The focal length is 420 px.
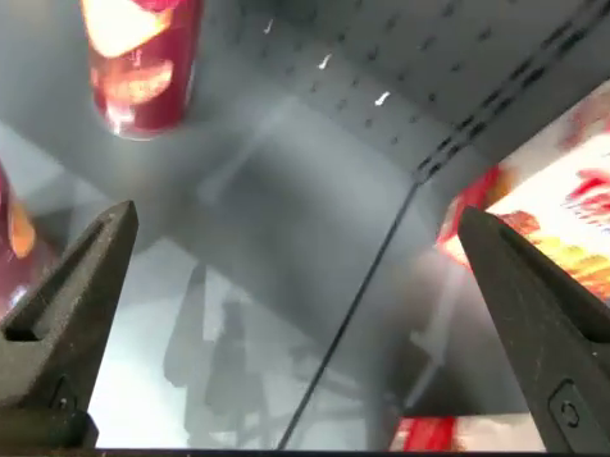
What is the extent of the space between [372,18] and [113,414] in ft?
0.99

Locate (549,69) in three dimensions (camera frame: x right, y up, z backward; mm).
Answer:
(153, 100, -276)

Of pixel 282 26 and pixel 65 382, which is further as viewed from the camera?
pixel 282 26

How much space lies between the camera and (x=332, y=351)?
274 mm

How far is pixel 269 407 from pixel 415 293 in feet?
0.45

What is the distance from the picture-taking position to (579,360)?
78mm

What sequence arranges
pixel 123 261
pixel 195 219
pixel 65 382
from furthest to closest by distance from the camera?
1. pixel 195 219
2. pixel 123 261
3. pixel 65 382

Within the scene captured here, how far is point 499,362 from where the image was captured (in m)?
0.31

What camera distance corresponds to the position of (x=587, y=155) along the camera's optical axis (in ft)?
0.81

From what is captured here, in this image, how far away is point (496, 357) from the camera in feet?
1.03

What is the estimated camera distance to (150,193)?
279 millimetres

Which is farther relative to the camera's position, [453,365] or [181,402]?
[453,365]

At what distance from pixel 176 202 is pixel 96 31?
0.11 m

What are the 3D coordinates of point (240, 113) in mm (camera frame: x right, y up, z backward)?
(-53, 94, -336)

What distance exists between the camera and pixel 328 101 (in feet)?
1.18

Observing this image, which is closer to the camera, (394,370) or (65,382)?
(65,382)

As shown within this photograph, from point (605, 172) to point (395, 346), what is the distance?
16.1cm

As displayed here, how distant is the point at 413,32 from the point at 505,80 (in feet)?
0.23

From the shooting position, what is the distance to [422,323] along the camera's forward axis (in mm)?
306

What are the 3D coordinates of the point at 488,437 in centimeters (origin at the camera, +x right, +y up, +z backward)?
(8.2, -9.4, -19.4)

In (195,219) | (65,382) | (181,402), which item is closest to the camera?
(65,382)

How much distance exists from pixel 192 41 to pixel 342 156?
0.510ft

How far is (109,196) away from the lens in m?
0.27
